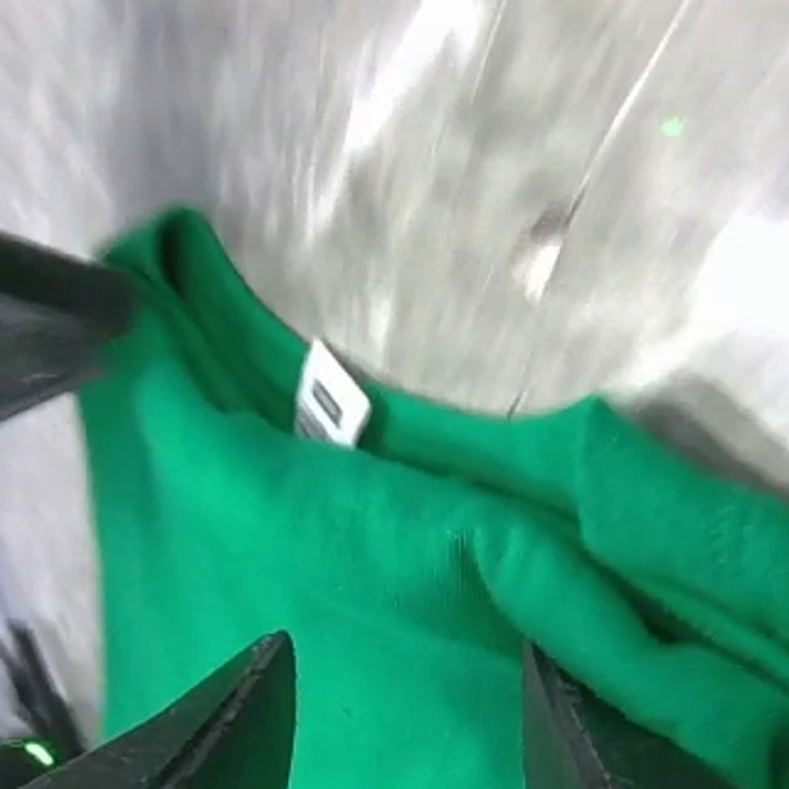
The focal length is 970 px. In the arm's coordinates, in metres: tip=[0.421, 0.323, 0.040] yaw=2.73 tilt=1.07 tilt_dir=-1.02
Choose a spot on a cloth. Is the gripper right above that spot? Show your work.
Cloth: at (447, 541)
Going straight down, the gripper lands at: (466, 638)
Gap right in the image ≈ 0.001 m
Gap up in the image ≈ 0.018 m
Image right, in the arm's axes = (cos(yaw), sin(yaw)) = (cos(2.73), sin(2.73)) = (-0.916, 0.400)
Image up, in the arm's axes = (-sin(yaw), cos(yaw)) = (-0.400, -0.916)
Move = gap right * image right + gap up * image up = 0.001 * (-0.916, 0.400) + 0.018 * (-0.400, -0.916) = (-0.008, -0.016) m
Target = tip + move = (0.421, 0.323) + (-0.008, -0.016) = (0.413, 0.307) m
Length of the move = sqrt((-0.008)^2 + (-0.016)^2) = 0.018 m
Lined up (within 0.02 m)? 0.018 < 0.02, so yes
